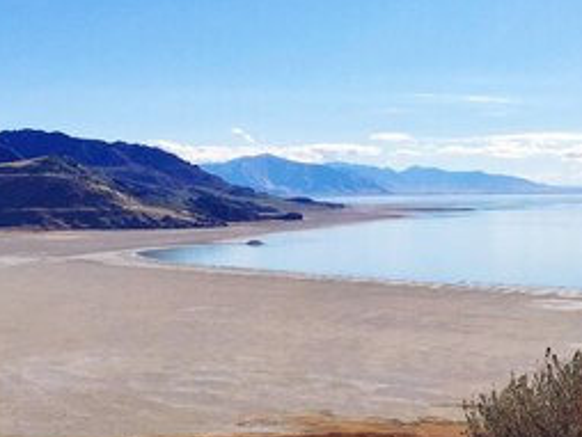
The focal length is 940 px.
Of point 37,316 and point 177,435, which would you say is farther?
point 37,316

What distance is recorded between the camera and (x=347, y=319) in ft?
158

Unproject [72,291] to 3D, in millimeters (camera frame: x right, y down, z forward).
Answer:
(-13560, 4637, 61187)

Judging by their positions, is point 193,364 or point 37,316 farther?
point 37,316

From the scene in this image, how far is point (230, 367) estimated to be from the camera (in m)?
37.8

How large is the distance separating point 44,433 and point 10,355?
12.4m

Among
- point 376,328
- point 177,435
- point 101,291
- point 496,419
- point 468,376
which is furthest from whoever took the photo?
point 101,291

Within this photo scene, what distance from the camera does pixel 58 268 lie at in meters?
76.5

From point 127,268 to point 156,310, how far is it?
25056 mm

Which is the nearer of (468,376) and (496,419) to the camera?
(496,419)

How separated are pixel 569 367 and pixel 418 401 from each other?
86.5 feet

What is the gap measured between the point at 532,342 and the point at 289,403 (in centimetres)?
1286

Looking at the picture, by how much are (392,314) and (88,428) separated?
2235cm

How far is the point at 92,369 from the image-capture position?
125ft

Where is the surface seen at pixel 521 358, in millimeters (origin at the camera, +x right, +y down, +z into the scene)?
(9101, 5556, 36452)

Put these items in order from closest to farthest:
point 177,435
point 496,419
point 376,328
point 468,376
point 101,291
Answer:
point 496,419 → point 177,435 → point 468,376 → point 376,328 → point 101,291

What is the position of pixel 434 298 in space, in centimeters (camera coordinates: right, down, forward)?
(829, 467, 5371)

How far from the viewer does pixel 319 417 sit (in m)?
30.1

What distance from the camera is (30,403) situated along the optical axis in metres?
33.2

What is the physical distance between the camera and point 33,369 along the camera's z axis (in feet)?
127

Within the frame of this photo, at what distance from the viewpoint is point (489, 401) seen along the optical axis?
6.79m

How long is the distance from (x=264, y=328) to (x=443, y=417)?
56.8 ft

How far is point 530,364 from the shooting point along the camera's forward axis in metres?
34.6
